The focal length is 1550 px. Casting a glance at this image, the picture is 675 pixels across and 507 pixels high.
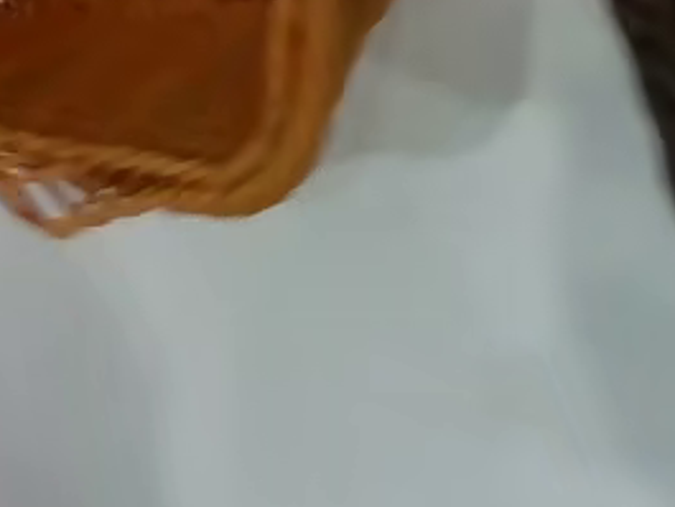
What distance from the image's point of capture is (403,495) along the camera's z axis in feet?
1.632

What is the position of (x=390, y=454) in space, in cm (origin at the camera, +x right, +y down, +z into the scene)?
(1.7, 6.5, 49.8)

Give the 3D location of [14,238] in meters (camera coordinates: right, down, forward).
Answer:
(-0.122, -0.005, 0.607)

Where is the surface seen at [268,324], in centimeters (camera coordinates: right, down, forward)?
(-2.3, 2.4, 52.2)

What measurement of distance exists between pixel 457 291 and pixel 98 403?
18.5 centimetres

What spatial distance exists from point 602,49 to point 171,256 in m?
0.194

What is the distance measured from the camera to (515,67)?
43.4 cm

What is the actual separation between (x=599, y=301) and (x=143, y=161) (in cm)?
13.1

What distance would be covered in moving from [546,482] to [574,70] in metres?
0.124

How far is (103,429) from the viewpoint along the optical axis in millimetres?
595

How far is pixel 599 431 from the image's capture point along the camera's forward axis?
439 mm

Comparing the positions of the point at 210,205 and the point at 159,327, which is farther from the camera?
the point at 159,327

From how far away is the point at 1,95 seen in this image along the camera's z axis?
44.4 centimetres

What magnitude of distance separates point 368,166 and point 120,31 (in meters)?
0.084

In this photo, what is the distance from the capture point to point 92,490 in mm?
607

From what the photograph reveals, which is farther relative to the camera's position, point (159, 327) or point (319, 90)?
point (159, 327)

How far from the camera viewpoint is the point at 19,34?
1.577 feet

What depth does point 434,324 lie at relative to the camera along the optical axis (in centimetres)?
47.3

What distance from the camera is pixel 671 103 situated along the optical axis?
0.305 m

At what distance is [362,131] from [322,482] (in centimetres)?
12.4
